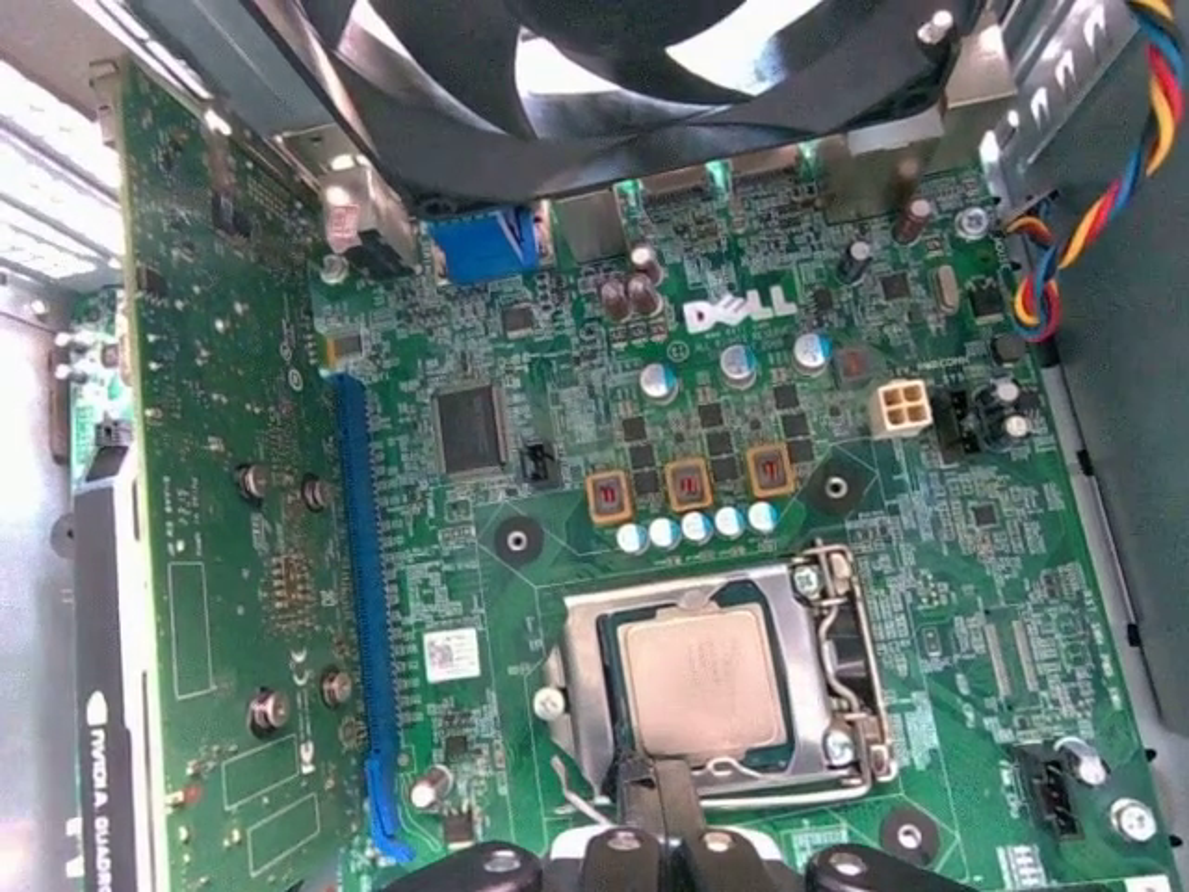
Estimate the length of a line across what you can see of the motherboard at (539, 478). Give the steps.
True size ≈ 18.6 cm
Edge pixels: (141, 480), (1068, 477)
Size in pixels = √((1068 − 141)² + (480 − 477)²) = 927 px
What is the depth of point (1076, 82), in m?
0.150
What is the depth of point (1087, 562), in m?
0.161
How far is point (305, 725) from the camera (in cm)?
14.4
